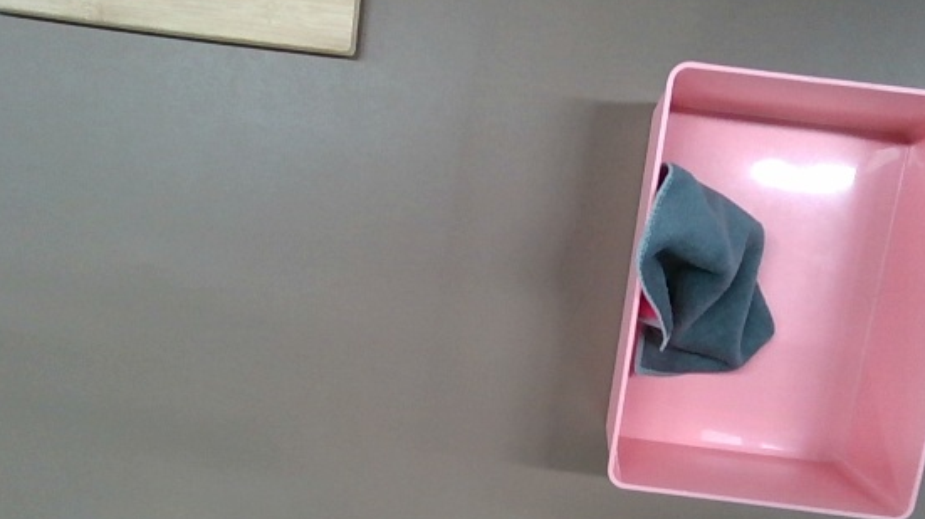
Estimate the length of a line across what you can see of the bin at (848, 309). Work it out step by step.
True size ~ 32.1 cm
Edge pixels: (770, 505), (835, 80)
Apparent size = sqrt((835 - 770)**2 + (505 - 80)**2) = 430 px
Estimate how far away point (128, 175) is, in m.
0.584
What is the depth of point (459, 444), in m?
0.613
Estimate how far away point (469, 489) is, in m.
0.620
